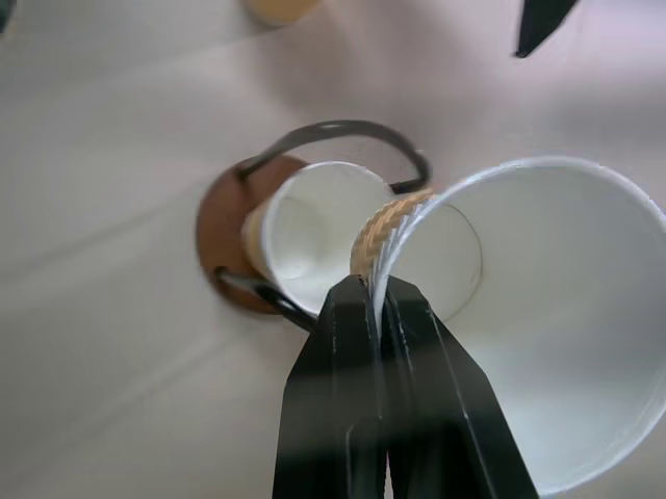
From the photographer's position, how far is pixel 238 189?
25.6cm

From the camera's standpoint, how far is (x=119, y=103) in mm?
234

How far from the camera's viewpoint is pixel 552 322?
110mm

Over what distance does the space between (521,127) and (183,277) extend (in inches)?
12.48

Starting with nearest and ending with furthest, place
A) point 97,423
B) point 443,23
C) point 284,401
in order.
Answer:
1. point 284,401
2. point 97,423
3. point 443,23

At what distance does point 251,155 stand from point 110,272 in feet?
0.361

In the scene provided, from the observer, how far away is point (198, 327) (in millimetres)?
257

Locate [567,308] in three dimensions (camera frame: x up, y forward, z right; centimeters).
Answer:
(-1.5, 10.7, 6.2)

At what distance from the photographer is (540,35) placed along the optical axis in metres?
0.166

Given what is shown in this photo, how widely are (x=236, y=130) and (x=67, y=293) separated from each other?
0.451 feet

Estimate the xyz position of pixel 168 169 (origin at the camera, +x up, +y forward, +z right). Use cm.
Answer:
(4.9, 24.6, -9.6)

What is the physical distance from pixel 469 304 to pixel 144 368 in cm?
19.8

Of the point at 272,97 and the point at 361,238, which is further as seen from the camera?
the point at 272,97

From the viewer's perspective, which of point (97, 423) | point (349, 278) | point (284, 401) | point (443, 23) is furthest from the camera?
point (443, 23)

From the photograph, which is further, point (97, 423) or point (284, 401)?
point (97, 423)

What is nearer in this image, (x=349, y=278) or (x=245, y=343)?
(x=349, y=278)

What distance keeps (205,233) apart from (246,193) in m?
0.035

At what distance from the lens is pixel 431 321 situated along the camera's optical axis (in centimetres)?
7.1

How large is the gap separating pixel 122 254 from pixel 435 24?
0.951 feet

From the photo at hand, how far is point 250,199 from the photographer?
0.850 ft

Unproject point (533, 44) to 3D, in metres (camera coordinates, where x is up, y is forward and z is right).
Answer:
(0.086, 0.168, 0.084)

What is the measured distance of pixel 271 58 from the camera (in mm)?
271

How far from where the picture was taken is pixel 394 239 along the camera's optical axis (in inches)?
3.20
